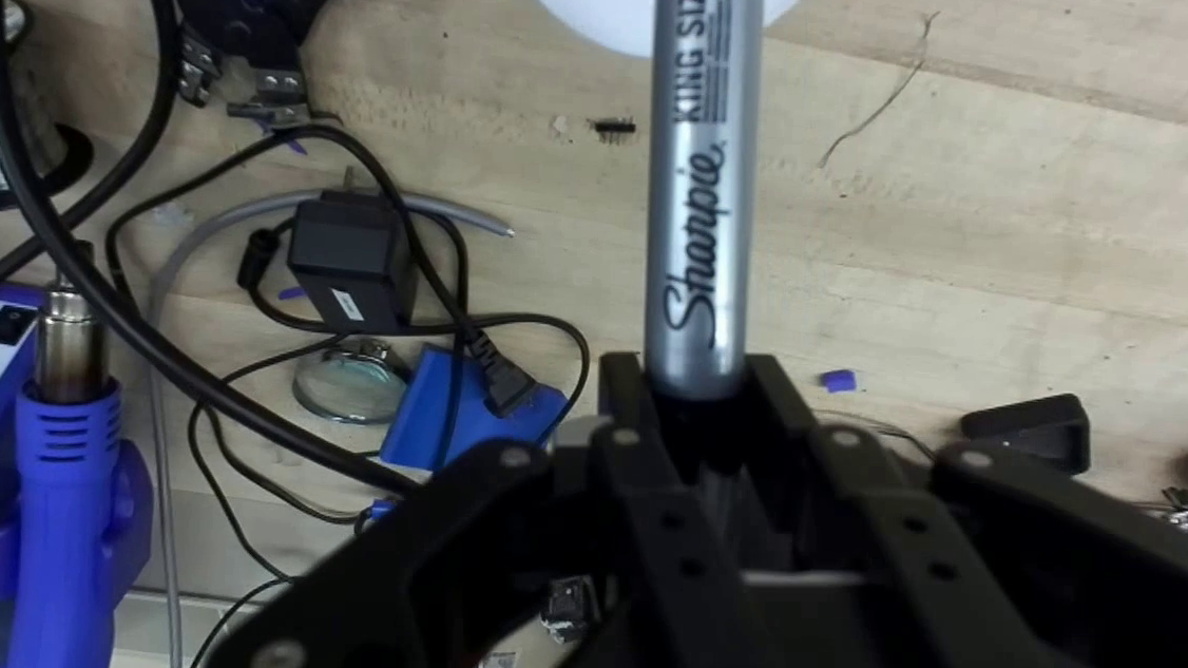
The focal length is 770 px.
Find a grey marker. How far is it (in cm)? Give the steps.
Location: (704, 187)
Edges: (650, 169), (754, 173)
Span in the image = √((754 - 650)² + (173 - 169)²) = 104 px
True span ≈ 2.0 cm
Distance from the camera = focal length · true span / span in the image = 770 · 2.0 / 104 = 14.8 cm
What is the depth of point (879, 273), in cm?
33.9
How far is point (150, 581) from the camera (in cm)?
50.7
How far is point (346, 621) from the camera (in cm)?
8.6
